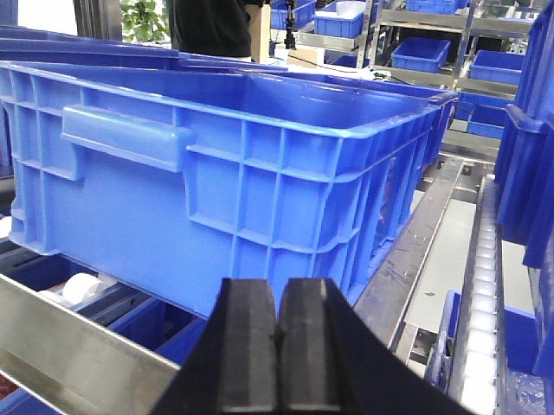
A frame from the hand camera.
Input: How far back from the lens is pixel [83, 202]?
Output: approximately 13.9 inches
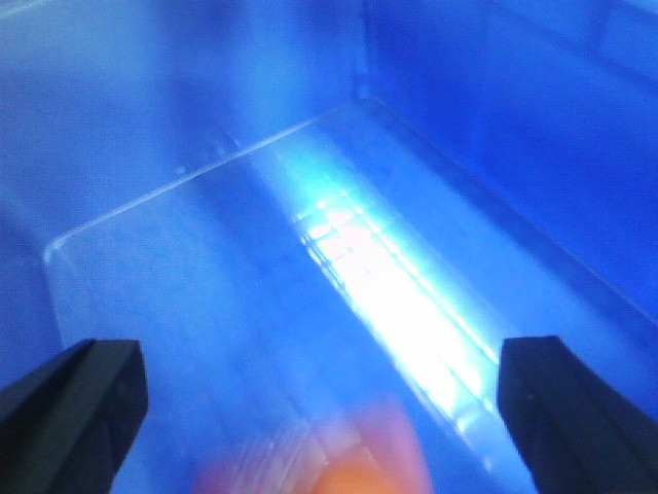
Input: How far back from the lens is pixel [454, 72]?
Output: approximately 13.0 inches
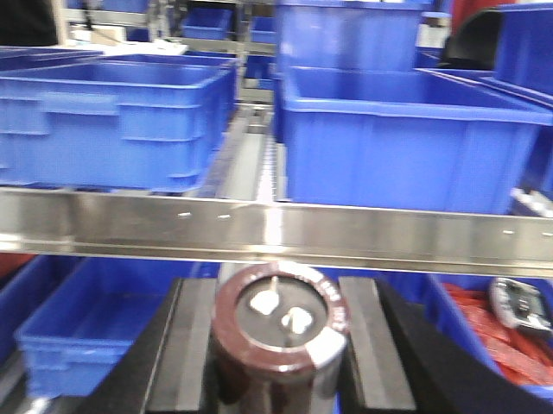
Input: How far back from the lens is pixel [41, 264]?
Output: approximately 49.0 inches
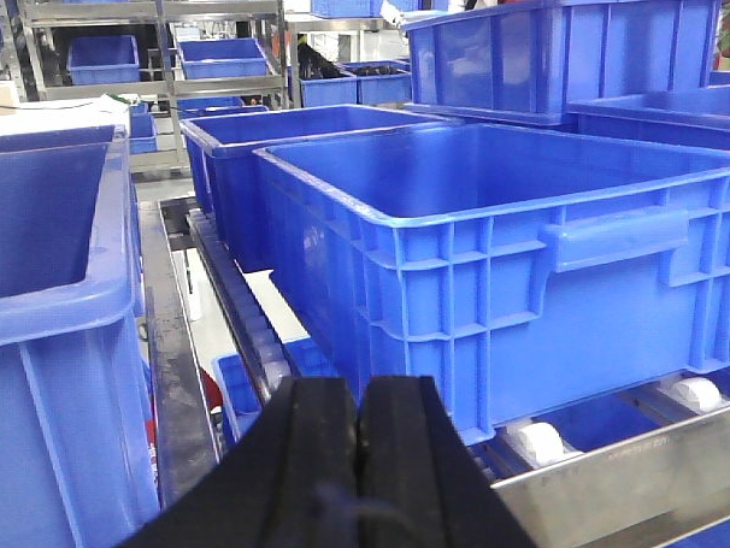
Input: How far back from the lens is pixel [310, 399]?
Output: approximately 4.1 inches
